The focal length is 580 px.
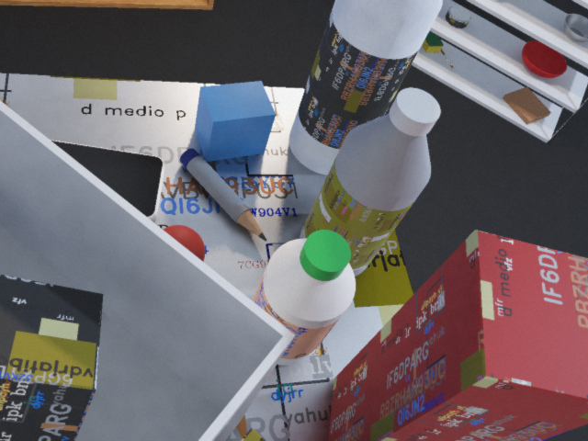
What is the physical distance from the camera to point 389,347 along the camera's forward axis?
1.121ft

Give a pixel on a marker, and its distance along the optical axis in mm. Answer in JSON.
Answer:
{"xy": [220, 191], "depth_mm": 500}

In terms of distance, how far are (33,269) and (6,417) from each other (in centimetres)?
19.5

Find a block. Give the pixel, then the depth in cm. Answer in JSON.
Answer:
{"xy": [233, 119], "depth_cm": 49.5}

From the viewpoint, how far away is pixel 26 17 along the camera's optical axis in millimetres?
1821

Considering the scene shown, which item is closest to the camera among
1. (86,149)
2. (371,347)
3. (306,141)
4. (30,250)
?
(371,347)

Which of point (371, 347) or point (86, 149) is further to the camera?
point (86, 149)

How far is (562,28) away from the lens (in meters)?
1.899

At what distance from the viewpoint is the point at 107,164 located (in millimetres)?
496

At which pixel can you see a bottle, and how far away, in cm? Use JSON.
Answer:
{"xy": [377, 176], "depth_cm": 39.0}

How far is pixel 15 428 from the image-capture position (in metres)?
0.268

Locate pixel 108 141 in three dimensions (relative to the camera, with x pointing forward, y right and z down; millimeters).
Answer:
(520, -166, -71)

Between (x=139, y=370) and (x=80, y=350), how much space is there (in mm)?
145

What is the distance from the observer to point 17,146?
325mm

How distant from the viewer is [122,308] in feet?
1.310

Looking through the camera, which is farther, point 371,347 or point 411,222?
point 411,222

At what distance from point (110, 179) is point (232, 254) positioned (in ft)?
0.398

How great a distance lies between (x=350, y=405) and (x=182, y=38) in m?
1.761

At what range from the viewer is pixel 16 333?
0.271 m

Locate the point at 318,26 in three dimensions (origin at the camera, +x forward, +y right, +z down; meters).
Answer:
(2.137, 0.091, -0.720)
